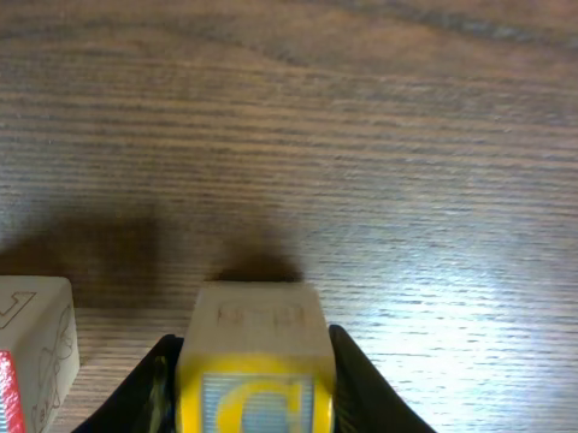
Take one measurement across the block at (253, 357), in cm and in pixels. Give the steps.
True size ≈ 3.0 cm
Opposite edges: (180, 357), (334, 357)
Size in pixels = 334 - 180 = 154 px
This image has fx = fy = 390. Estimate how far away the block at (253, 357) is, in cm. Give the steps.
Distance from the camera = focal length * true size / size in pixels = 390 * 3.0 / 154 = 7.6 cm
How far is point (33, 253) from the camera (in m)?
0.100
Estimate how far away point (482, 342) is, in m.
0.114
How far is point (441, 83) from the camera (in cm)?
9.2
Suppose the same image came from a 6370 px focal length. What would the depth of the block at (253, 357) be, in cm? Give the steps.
Distance from the camera = focal length * true size / size in pixels = 6370 * 3.0 / 154 = 124.1 cm
